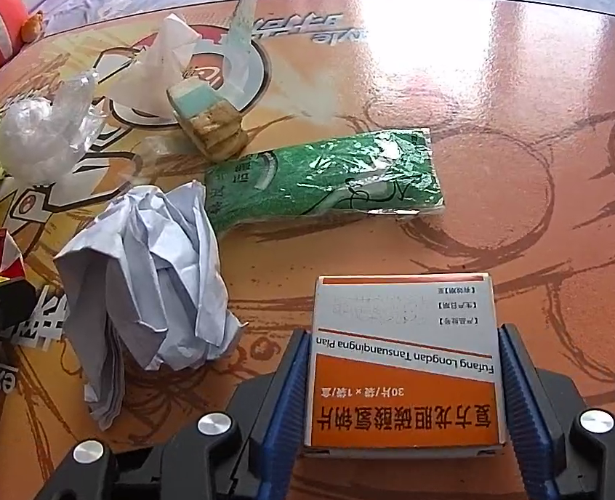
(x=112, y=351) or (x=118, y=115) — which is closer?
(x=112, y=351)

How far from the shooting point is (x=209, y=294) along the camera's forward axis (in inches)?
4.85

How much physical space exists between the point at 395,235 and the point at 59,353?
13.5 centimetres

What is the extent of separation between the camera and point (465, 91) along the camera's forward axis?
0.612 ft

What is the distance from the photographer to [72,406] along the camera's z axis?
13.8cm

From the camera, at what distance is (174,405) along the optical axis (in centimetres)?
13.2

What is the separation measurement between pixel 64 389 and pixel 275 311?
0.09m

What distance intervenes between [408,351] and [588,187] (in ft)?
0.33

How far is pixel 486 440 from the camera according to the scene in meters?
0.09

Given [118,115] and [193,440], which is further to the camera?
[118,115]

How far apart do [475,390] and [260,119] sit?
0.502ft

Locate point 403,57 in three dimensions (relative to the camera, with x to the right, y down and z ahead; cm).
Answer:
(4.6, -9.9, 21.1)

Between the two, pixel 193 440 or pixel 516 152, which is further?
pixel 516 152

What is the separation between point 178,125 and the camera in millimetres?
213

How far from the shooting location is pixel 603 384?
0.10 meters

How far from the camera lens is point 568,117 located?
16.6 centimetres

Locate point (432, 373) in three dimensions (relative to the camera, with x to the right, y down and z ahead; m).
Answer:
(0.029, 0.030, 0.103)
